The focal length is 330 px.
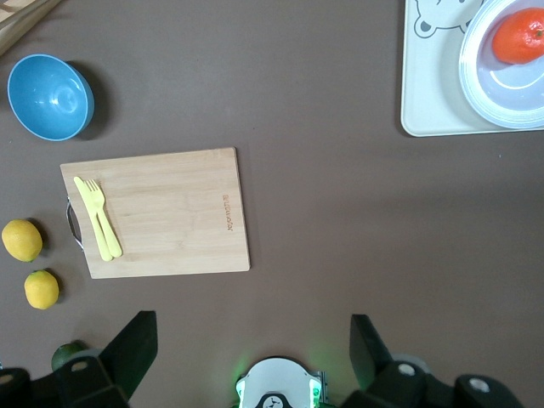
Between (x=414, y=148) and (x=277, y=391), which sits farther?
(x=277, y=391)

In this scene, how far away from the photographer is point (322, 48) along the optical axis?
0.537 m

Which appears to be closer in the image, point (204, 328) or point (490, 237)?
point (490, 237)

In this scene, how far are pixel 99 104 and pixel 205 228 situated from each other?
0.953 feet

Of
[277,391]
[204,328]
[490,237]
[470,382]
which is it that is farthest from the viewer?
[204,328]

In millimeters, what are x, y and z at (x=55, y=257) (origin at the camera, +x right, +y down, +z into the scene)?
(-454, 103, 678)

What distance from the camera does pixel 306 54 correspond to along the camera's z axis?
0.541 metres

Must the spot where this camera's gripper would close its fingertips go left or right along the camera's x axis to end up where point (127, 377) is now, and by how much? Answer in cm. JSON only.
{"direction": "left", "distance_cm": 4.5}

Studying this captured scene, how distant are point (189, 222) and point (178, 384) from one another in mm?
405

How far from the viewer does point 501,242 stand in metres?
0.607

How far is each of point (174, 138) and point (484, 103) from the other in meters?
0.532

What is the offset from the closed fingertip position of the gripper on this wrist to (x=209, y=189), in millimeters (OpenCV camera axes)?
(-108, -94, 438)

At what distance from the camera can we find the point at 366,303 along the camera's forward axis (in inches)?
26.08

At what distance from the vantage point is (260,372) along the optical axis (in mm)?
695

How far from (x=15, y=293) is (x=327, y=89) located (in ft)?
2.537

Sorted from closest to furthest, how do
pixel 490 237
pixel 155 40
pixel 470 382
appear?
1. pixel 470 382
2. pixel 155 40
3. pixel 490 237

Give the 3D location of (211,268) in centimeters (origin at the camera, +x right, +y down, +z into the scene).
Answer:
(-12.5, 11.9, 64.8)

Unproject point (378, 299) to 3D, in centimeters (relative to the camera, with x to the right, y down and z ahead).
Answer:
(20.8, 18.4, 65.8)

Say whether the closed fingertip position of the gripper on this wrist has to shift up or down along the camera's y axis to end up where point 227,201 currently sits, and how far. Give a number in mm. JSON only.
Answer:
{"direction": "up", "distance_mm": 74}

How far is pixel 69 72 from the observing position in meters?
0.541

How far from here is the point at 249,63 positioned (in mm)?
550

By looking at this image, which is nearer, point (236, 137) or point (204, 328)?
point (236, 137)

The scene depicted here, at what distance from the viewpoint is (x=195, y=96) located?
0.570 meters

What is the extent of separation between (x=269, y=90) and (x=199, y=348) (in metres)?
0.556

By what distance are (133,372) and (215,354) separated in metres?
0.653

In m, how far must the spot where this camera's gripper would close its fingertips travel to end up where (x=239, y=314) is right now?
0.551

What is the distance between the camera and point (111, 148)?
604 millimetres
